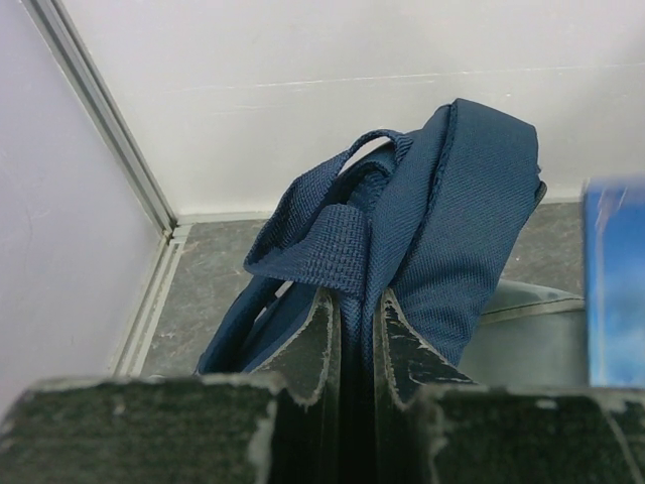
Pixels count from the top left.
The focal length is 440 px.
Q: which one is more distant pixel (262, 170) or pixel (507, 171)
Use a full sentence.
A: Between pixel (262, 170) and pixel (507, 171), the more distant from the lens is pixel (262, 170).
Q: Checking: how far is pixel (488, 168) from my camera right now? Use a full sentence.
A: The distance between the camera and pixel (488, 168) comes out to 5.9 inches.
Q: Taking depth into account, what's the distance between pixel (507, 171) and pixel (262, 170)? Use a full sentence.
A: The direct distance between pixel (507, 171) and pixel (262, 170) works out to 25.5 inches.
Q: Of the two, pixel (603, 382) and pixel (200, 217), which one is farther back? Use a full sentence.
A: Of pixel (603, 382) and pixel (200, 217), the one sitting further away is pixel (200, 217).
Q: Pixel (316, 378) is less than 6 inches from camera, true?
A: yes
Q: How far does pixel (533, 78) lie from the point of view of this shot? Use a full sentence.
A: From the look of it, pixel (533, 78) is 24.0 inches from the camera.
